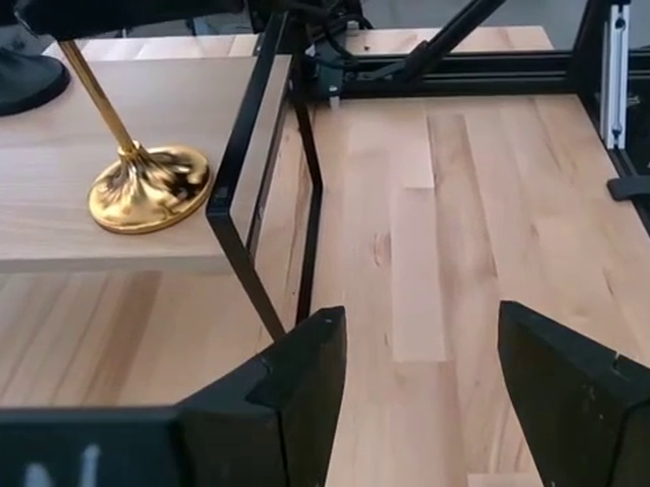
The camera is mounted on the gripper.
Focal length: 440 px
Query: Is the gold stem @ (71, 49) farther right than the robot hand? Return a boolean.
Result: false
Query: Which horizontal direction in the frame should the gripper slide to get away from the black candlestick @ (16, 81)?
Result: right
Query: To reach the gold stem @ (71, 49), which is stationary, would the black candlestick @ (16, 81) move closer to the camera or farther from the camera?
Result: closer
